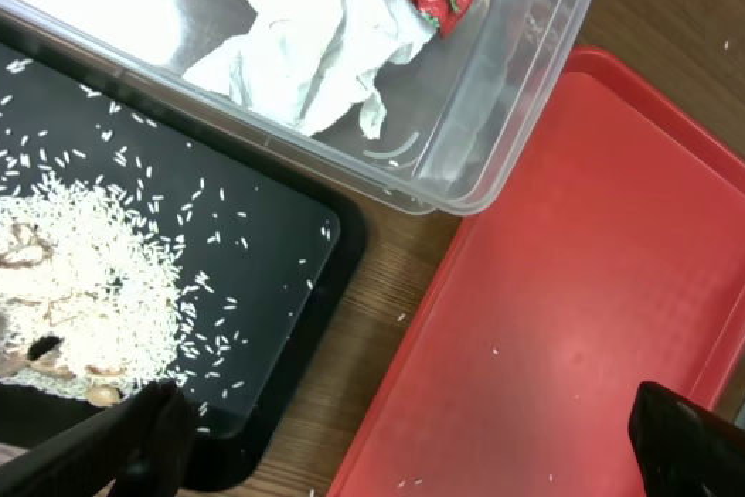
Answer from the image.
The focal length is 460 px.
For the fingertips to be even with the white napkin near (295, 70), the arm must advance 188 mm.
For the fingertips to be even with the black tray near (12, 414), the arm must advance 112 mm.
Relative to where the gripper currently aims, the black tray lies 219 mm left and 122 mm down.
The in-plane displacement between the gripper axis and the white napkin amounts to 61 mm left and 48 mm up.
